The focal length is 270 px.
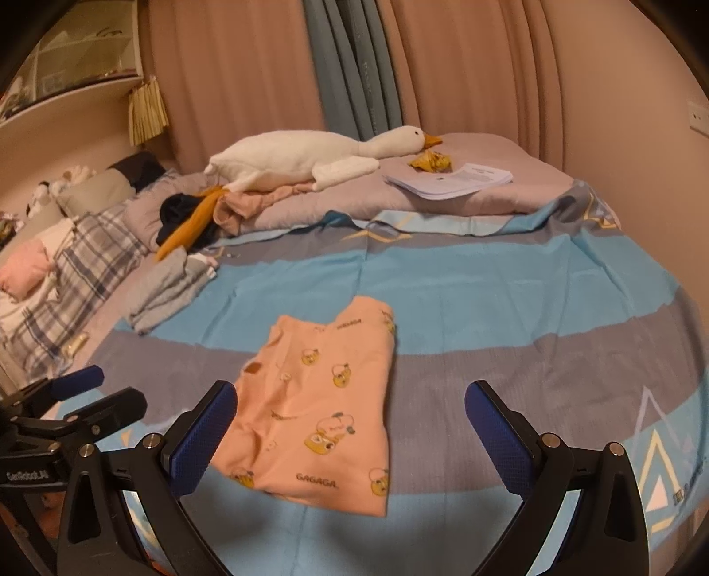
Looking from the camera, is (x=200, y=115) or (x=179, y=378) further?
(x=200, y=115)

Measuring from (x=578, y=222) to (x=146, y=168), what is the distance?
1.906 meters

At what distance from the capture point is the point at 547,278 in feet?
1.191

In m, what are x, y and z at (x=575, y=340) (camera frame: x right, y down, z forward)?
(0.290, 0.046, 0.269)

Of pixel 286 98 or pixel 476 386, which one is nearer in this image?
pixel 476 386

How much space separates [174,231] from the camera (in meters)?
0.719

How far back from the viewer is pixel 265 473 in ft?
0.619

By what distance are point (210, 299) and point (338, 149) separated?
640 millimetres

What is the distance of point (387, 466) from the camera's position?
0.205m

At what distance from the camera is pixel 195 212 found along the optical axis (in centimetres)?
67.6

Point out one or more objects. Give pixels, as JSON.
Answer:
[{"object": "plaid blanket", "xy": [67, 284]}]

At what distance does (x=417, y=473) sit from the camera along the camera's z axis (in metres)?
0.209

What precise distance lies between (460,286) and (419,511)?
12.52 inches

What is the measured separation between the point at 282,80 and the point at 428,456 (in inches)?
63.20

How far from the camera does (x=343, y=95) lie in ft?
3.465

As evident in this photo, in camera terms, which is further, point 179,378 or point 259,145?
point 259,145

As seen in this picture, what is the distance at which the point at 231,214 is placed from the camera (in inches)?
27.80

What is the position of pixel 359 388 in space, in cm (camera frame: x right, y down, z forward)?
(0.6, 8.1, 25.7)
